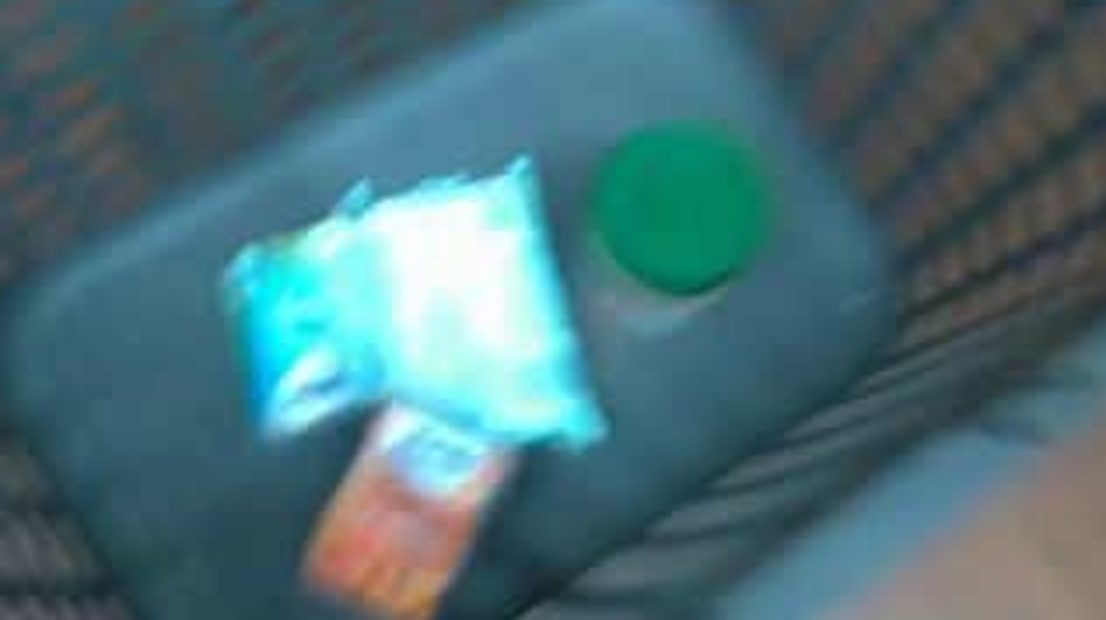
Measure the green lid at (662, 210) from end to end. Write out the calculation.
True span: about 6.7 cm
Endpoints: (593, 210), (768, 210)
Span in the image = 768 - 593 = 175 px
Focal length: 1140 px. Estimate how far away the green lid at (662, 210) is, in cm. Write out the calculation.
Depth = focal length * true span / span in the image = 1140 * 6.7 / 175 = 43.6 cm
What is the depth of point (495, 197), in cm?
48.5
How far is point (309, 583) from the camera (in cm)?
46.0
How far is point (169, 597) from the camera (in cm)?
44.8
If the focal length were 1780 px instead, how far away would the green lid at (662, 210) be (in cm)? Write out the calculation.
Depth = focal length * true span / span in the image = 1780 * 6.7 / 175 = 68.1 cm
